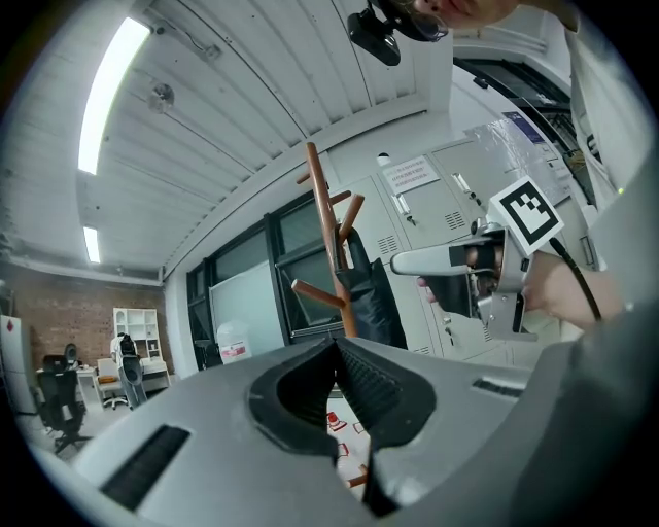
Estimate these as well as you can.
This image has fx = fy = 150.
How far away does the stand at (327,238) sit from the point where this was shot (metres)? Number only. 0.29
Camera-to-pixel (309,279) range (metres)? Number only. 1.60
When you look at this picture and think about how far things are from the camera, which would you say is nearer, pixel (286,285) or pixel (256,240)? pixel (286,285)
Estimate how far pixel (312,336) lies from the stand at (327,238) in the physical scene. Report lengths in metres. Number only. 1.38
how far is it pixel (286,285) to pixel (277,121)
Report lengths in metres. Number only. 1.66
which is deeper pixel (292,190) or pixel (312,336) pixel (292,190)
